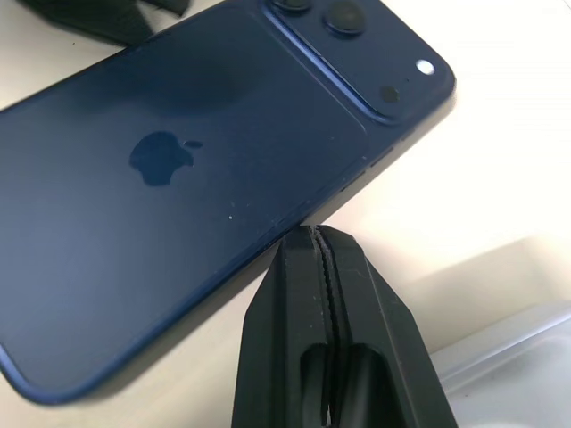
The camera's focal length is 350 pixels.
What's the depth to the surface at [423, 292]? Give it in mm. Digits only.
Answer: 106
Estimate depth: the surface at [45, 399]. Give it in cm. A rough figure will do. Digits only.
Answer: 7
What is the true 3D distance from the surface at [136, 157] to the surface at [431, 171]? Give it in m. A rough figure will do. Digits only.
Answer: 0.10
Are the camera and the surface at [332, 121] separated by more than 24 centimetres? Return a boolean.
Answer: false
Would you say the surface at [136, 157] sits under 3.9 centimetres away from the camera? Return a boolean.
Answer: false
